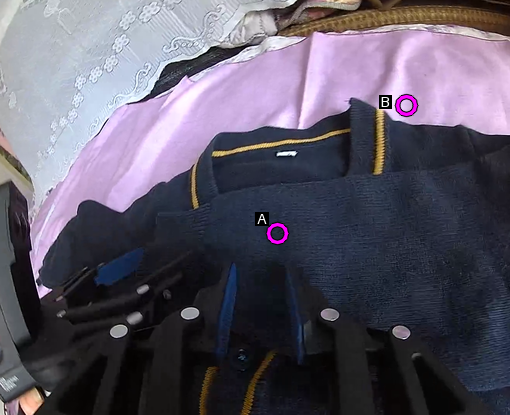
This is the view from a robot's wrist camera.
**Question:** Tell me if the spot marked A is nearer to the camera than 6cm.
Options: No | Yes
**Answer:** No

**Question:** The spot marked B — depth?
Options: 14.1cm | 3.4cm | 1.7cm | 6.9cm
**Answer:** 14.1cm

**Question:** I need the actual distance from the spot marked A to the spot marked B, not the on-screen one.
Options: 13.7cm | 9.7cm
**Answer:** 13.7cm

